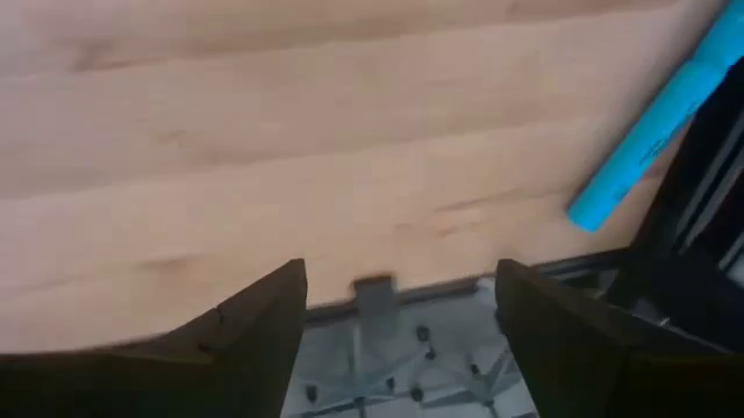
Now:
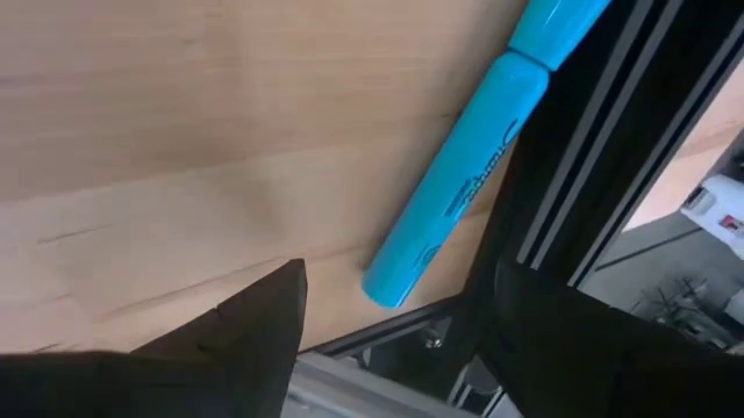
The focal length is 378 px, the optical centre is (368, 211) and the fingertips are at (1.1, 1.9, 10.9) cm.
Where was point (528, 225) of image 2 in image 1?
[699, 181]
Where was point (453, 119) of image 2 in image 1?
[646, 103]
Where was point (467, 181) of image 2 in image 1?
[658, 141]
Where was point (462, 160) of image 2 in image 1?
[654, 128]
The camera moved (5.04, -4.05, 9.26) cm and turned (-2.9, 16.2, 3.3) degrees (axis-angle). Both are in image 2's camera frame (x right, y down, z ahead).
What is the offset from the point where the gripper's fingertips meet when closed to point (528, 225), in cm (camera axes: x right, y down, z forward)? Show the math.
Same point in image 1: (699, 181)
Lens distortion: small
Without the rotation = (699, 181) rotated by (2.9, -16.2, -3.3) degrees = (543, 155)
Parallax in y = 155 - 225 = -70 px
Pixels from centre = 155 - 211 = -56 px
Depth = (focal length * move down - pixels from centre * move ahead) / parallax = (378 * (-4.05) - (-56) * 9.26) / (-70) = (-1530.9 - (-518.56)) / (-70) = -1012.34 / (-70) = 14.5 cm
Right of the camera = (x - centre x) * depth / focal length = (528 - 368) * 14.5 / 378 = 6.1 cm
Down from the camera = (y - centre y) * depth / focal length = (225 - 211) * 14.5 / 378 = 0.5 cm
Offset = (right, down, depth) - fingertips = (6.1, 0.5, 14.5) - (1.1, 1.9, 10.9) = (5.0, -1.4, 3.6) cm
Is that point where the fingertips would close? no
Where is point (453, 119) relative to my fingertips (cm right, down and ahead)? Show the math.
Same point in image 1: (646, 103)
Lens distortion: too large to triangulate
Depth by eye ≈ 11.9 cm
Right of the camera = (x - centre x) * depth / focal length = (453 - 368) * 11.9 / 378 = 2.7 cm
Down from the camera = (y - centre y) * depth / focal length = (119 - 211) * 11.9 / 378 = -2.9 cm
Offset = (right, down, depth) - fingertips = (2.7, -2.9, 11.9) - (1.1, 1.9, 10.9) = (1.6, -4.8, 1.0) cm
Is that point where the fingertips would close? no
